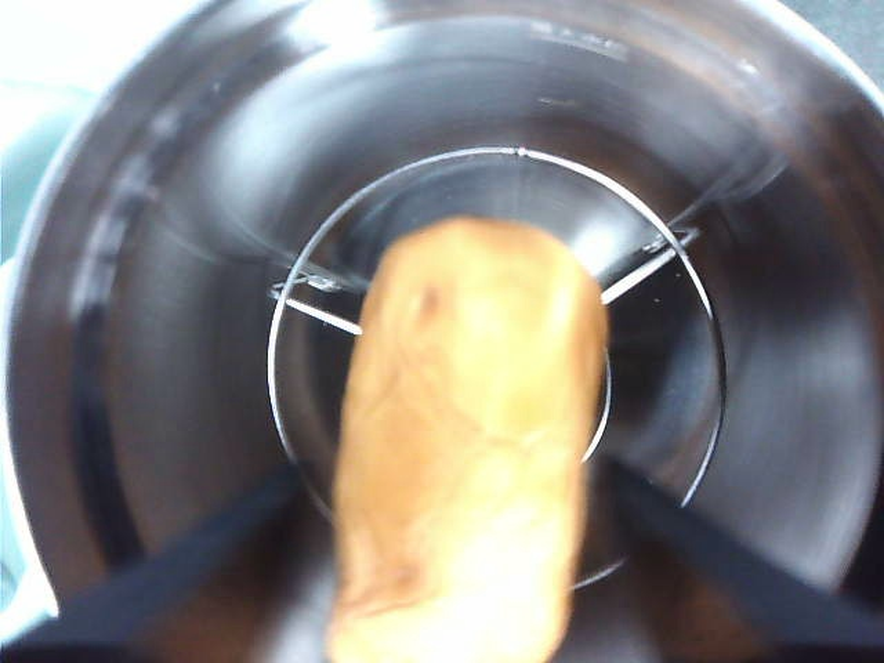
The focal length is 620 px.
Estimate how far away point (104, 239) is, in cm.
11.6
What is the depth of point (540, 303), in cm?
10.1
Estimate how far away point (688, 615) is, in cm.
8.4
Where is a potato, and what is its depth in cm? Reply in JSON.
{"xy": [467, 457], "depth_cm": 9.7}
